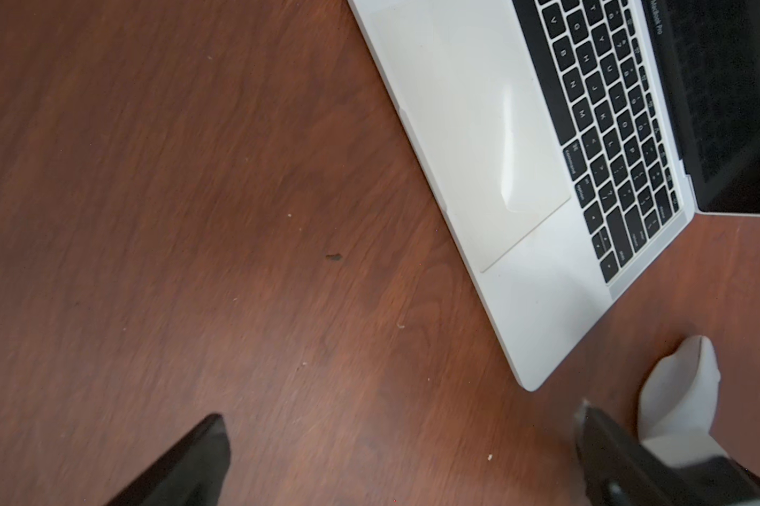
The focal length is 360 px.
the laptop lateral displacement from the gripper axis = 0.173 m to the right
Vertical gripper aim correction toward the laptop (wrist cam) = up
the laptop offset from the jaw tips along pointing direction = 0.220 m
